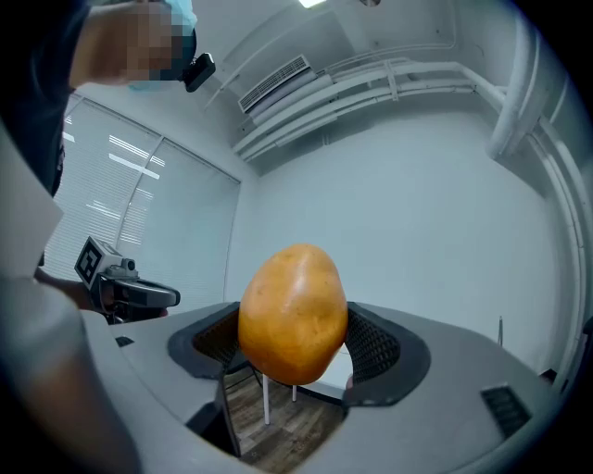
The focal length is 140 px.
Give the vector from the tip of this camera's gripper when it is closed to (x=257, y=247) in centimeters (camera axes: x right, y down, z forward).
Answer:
(-49.4, 11.1, 160.8)

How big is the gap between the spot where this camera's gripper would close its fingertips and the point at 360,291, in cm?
106.6

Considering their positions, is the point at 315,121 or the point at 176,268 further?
the point at 315,121

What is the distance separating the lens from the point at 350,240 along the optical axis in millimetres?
1124

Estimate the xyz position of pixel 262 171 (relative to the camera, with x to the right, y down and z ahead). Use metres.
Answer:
(-0.560, -1.028, 2.135)

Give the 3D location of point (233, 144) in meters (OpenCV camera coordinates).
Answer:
(-0.936, -1.316, 1.739)

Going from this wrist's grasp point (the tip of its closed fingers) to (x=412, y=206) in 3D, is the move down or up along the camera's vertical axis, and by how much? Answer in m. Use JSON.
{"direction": "up", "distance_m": 0.271}

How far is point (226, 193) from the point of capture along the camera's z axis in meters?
1.627

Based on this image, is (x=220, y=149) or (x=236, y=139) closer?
(x=220, y=149)

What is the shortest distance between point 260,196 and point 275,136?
84.6 centimetres

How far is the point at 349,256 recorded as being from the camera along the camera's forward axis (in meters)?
1.090

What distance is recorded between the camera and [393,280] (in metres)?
0.866

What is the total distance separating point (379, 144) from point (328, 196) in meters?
0.787

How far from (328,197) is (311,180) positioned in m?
0.342

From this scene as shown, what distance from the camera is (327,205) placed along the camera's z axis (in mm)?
1329

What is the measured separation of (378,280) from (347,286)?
240 mm

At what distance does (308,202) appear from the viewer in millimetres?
1470

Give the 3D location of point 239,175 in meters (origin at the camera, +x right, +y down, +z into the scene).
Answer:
(-0.810, -0.836, 1.805)

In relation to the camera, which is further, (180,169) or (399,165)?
(180,169)

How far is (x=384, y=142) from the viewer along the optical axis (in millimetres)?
1146

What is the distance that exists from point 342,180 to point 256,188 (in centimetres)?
130.7

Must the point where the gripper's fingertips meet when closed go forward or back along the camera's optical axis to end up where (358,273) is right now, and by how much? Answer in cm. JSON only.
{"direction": "forward", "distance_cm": 91.3}

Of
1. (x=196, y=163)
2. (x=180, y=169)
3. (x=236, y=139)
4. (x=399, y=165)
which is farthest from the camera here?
(x=236, y=139)

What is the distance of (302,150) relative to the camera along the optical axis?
5.793 ft

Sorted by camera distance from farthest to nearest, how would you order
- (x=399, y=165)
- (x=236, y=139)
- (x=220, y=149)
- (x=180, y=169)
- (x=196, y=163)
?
(x=236, y=139) > (x=220, y=149) > (x=196, y=163) > (x=180, y=169) > (x=399, y=165)

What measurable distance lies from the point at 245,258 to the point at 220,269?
34.2 cm

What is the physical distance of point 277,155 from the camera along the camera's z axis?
6.739 ft
